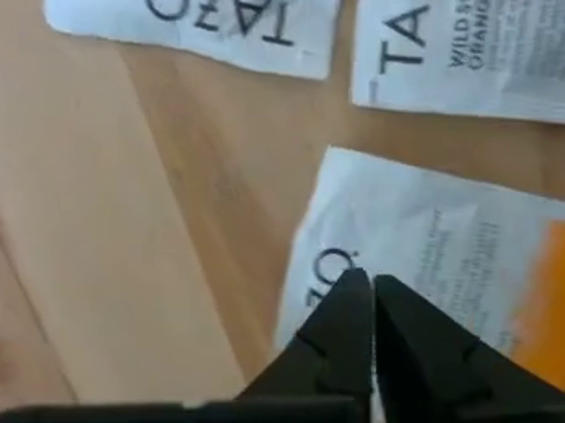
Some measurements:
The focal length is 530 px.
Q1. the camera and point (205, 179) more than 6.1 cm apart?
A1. yes

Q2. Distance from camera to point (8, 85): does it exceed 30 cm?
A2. no

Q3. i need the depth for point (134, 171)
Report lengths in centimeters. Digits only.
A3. 13.9

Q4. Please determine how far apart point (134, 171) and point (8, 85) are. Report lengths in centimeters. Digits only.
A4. 3.8

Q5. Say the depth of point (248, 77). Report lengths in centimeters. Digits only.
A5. 13.2

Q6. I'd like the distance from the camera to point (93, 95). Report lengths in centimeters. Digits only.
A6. 13.6

